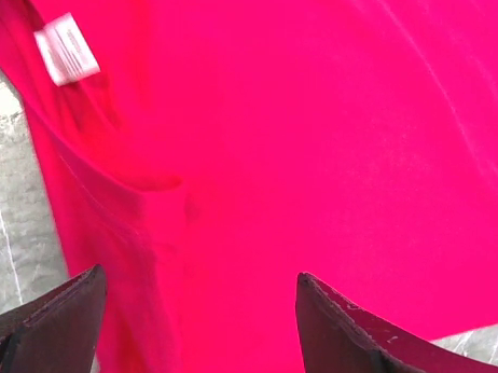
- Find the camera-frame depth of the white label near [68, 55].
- 21 cm, roughly.
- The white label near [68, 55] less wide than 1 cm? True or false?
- False.
